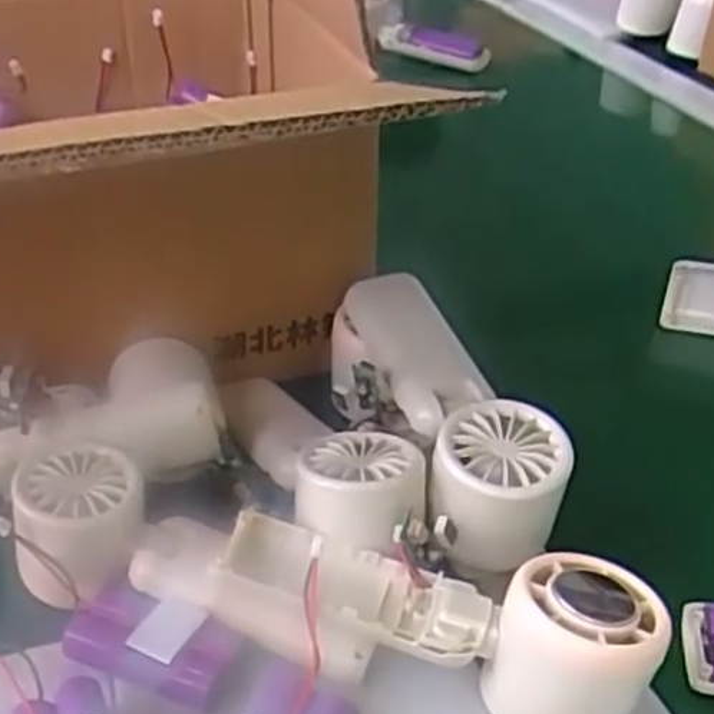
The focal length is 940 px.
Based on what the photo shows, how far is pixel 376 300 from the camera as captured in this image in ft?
1.598

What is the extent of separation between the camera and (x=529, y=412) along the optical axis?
1.325ft

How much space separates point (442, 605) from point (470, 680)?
3.4 centimetres

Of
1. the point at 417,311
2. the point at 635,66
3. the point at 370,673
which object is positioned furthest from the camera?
the point at 635,66

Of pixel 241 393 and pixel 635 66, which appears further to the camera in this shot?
pixel 635 66

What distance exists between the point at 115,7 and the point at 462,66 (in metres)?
0.474

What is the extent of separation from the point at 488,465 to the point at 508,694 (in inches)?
3.59

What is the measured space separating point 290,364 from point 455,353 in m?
0.111

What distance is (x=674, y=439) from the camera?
657mm

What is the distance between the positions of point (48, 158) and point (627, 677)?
0.860ft

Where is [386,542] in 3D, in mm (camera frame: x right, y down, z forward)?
(11, 76, 378)

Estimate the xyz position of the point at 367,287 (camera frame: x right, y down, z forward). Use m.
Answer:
(0.004, -0.034, 0.493)

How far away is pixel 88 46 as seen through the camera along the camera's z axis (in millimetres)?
605

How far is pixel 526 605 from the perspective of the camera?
1.102 feet

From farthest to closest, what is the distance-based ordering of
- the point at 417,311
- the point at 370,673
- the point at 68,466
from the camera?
the point at 417,311, the point at 68,466, the point at 370,673

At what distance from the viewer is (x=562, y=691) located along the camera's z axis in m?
0.328

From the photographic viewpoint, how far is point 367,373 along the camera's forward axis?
1.428 feet

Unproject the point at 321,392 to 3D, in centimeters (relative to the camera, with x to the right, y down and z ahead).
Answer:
(-2.1, 2.1, 53.3)

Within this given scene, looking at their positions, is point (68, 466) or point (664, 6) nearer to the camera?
point (68, 466)

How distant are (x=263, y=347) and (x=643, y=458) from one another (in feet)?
1.012

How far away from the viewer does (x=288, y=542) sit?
0.379 m

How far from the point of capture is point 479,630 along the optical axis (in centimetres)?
34.4

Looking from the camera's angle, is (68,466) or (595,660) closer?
(595,660)
